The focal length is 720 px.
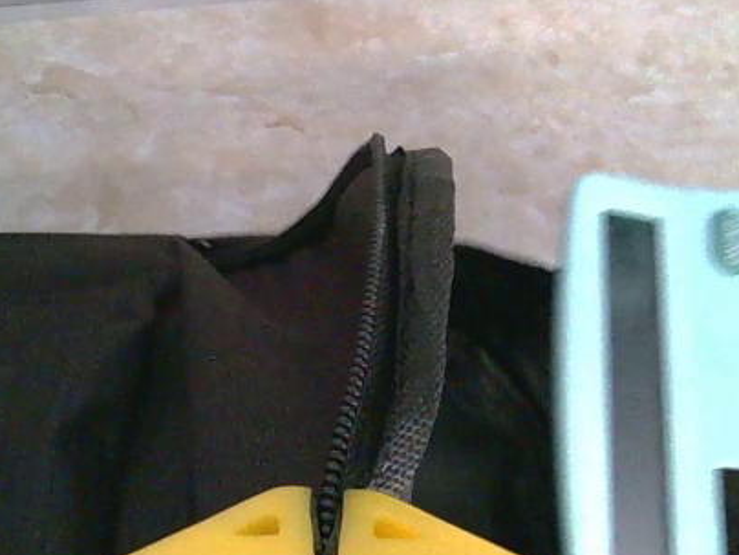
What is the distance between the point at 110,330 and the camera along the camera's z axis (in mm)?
334

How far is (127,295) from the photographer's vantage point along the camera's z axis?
1.135ft

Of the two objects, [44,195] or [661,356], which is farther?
[44,195]

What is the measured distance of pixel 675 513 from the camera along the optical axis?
0.606 feet

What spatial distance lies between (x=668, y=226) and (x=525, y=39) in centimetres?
40.8

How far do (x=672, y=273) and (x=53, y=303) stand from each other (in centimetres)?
27.1

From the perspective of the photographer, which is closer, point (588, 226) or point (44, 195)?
point (588, 226)

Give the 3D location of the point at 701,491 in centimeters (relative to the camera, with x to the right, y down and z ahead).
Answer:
(8.4, 5.4, 18.8)

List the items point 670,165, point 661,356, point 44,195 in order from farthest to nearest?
point 670,165
point 44,195
point 661,356

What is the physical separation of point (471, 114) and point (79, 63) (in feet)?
0.919

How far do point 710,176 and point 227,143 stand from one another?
35.9 cm

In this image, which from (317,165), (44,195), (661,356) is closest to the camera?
(661,356)

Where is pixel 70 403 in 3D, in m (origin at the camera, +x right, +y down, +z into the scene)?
(-0.133, 0.056, 0.311)

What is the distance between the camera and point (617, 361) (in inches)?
7.57

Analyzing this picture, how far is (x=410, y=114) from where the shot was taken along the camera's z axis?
521 mm

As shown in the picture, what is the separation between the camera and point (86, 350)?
326 mm

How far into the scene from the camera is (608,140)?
548mm

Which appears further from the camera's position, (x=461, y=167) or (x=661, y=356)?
(x=461, y=167)

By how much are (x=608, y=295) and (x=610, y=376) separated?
22 millimetres

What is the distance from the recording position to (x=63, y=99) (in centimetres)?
46.6

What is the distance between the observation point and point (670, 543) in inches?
7.19

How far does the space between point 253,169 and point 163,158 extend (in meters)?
0.059

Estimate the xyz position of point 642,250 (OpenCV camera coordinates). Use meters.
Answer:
(0.075, -0.008, 0.203)
